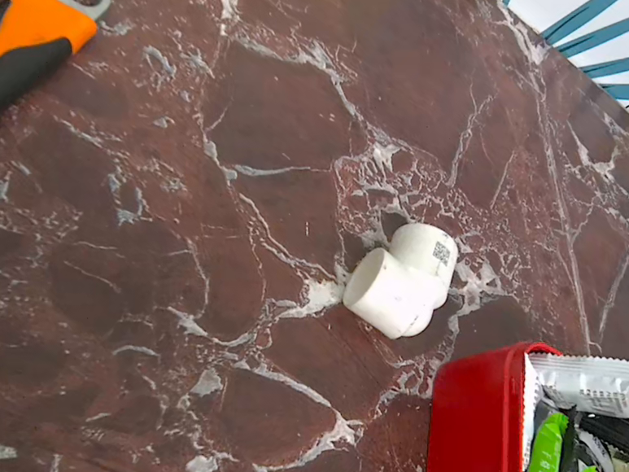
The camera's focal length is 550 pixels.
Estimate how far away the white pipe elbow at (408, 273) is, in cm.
29.1
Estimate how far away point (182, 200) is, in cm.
25.1
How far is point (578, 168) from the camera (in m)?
0.484
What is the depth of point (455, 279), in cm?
34.9
